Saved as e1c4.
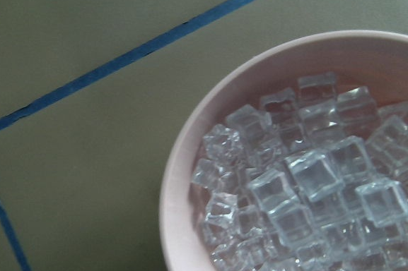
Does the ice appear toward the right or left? Right.
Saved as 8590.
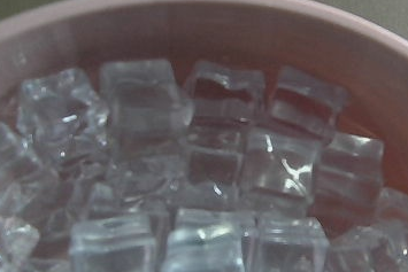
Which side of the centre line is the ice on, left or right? Right.
